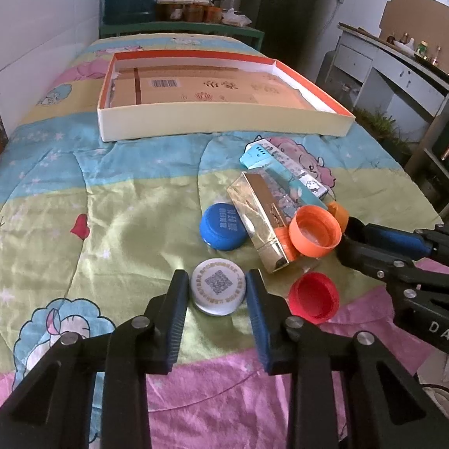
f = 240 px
For my depth test, please say which of the white cap at [217, 282] and the shallow orange-rimmed cardboard tray is the farther object. Answer in a sentence.
Answer: Comparing the shallow orange-rimmed cardboard tray and the white cap at [217, 282], the more distant object is the shallow orange-rimmed cardboard tray.
Estimate how far from the lens the blue cap at [221, 230] is. Give it in m. A rough figure will do. Answer in a sentence.
Answer: From where the picture was taken, the blue cap at [221, 230] is about 0.14 metres away.
